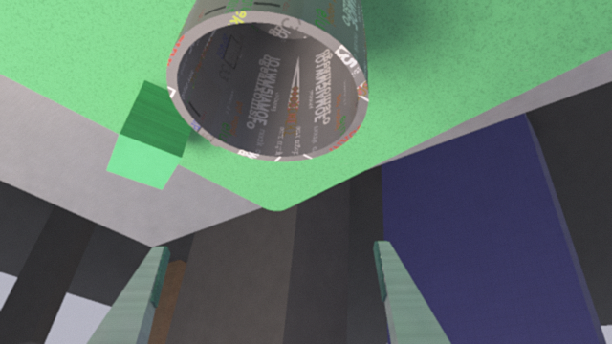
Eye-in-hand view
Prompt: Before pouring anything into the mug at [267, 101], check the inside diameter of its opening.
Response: 7.9 cm.

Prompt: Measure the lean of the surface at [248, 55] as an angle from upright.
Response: 6 degrees.

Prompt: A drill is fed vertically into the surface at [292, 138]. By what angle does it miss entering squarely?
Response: 89 degrees.

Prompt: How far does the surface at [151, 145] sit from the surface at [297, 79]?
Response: 11.8 cm.

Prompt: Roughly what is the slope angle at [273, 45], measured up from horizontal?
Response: 82 degrees.

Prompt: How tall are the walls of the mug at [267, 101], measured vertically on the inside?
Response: 9.1 cm.

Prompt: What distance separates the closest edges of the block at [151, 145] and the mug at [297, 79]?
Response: 5.3 cm.

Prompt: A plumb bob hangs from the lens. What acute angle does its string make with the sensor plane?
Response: 35 degrees.

